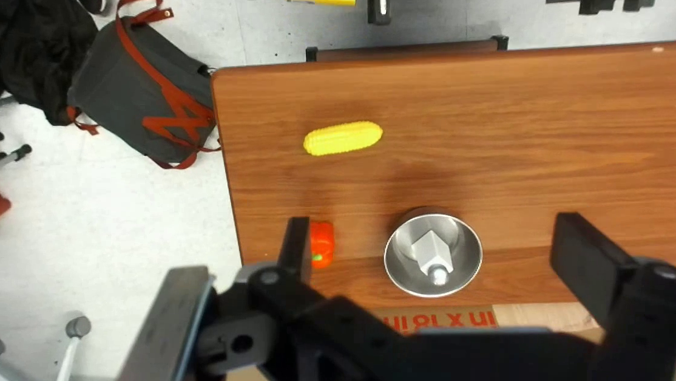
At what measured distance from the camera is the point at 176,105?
3.930ft

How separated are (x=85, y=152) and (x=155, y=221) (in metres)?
0.289

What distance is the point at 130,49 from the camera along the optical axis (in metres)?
1.141

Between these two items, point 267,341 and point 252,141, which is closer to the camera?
point 267,341

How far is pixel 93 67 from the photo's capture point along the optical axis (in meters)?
1.176

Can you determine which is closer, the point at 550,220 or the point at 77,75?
the point at 550,220

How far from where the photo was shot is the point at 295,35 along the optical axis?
1193 mm

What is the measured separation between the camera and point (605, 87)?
50.8 cm

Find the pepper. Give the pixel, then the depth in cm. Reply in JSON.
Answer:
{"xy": [323, 244], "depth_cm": 54.1}

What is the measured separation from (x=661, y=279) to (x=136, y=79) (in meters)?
1.260

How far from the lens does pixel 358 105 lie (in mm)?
528

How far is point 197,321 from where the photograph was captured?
0.099 meters

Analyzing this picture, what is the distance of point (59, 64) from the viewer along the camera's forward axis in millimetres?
1192

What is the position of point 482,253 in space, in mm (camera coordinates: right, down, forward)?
(179, 77, 544)

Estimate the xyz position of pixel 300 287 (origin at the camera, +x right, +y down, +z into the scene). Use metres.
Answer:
(-0.009, 0.024, 0.112)

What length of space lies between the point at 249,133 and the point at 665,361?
508mm

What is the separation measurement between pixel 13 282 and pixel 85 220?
38.7 cm

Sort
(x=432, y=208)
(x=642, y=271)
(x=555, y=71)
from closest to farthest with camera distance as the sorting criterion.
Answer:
(x=642, y=271) < (x=555, y=71) < (x=432, y=208)
